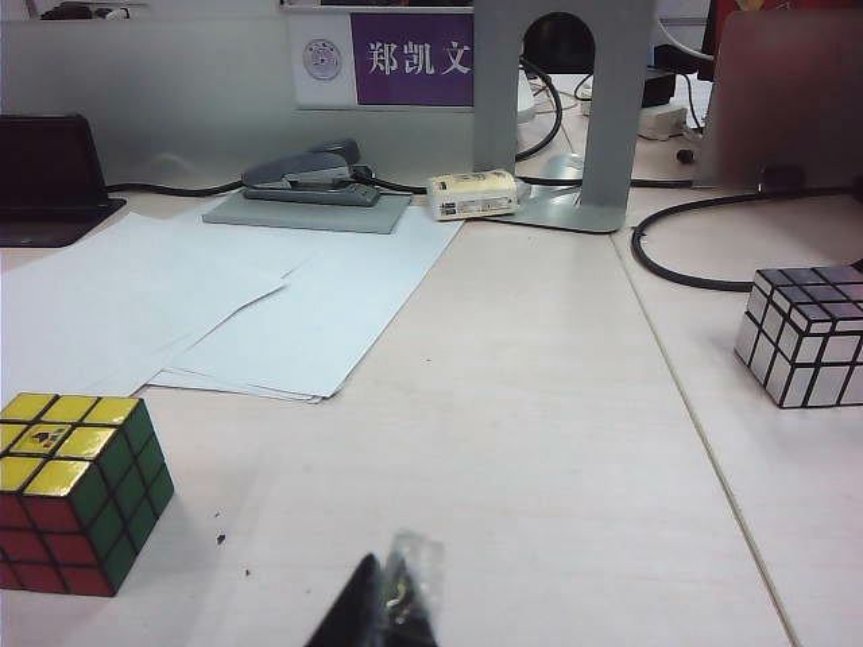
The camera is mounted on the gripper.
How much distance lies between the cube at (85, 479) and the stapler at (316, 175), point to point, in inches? 16.4in
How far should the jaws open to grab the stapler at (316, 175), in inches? 2.1in
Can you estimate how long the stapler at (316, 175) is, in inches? 4.4in
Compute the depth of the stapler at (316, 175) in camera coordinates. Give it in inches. 23.4in
